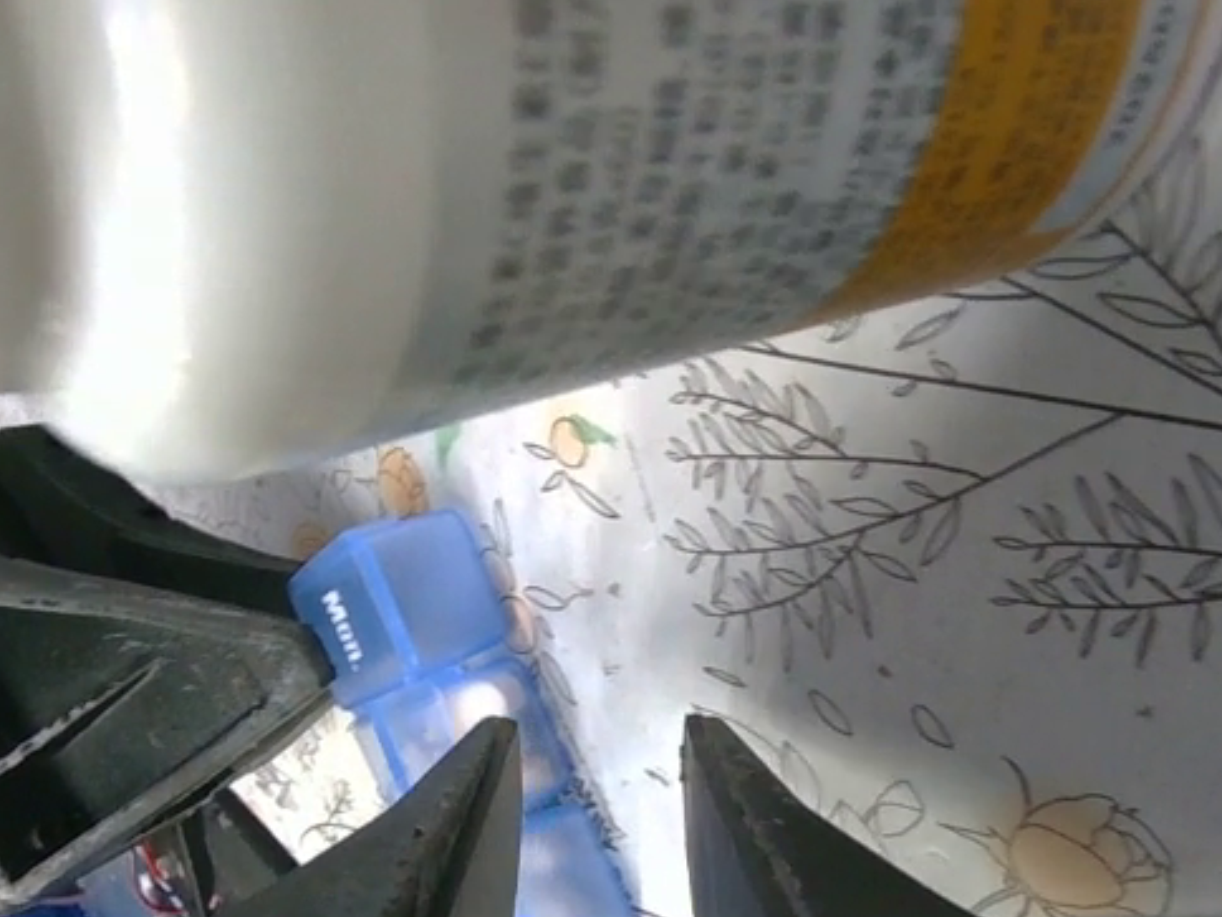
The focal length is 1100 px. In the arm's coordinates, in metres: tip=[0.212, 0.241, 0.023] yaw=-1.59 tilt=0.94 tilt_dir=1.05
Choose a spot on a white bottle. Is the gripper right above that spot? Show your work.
White bottle: at (278, 218)
Spot straight below the gripper: (702, 689)
Gap right in the image ≈ 0.055 m (measured parallel to the ground, though from here the point appears left of the landing spot)
Gap up in the image ≈ 0.078 m
Image right, in the arm's axes = (cos(yaw), sin(yaw)) = (cos(-1.59), sin(-1.59)) = (-0.019, -1.000)
Image up, in the arm's axes = (-sin(yaw), cos(yaw)) = (1.000, -0.019)
Move = gap right · image right + gap up · image up = 0.055 · (-0.019, -1.000) + 0.078 · (1.000, -0.019) = (0.077, -0.056) m
New position = tip + move = (0.212, 0.241) + (0.077, -0.056) = (0.289, 0.185) m
Length of the move = √(0.077² + (-0.056)²) = 0.095 m
Lined up (within 0.02 m)? 0.095 ≥ 0.02, so no
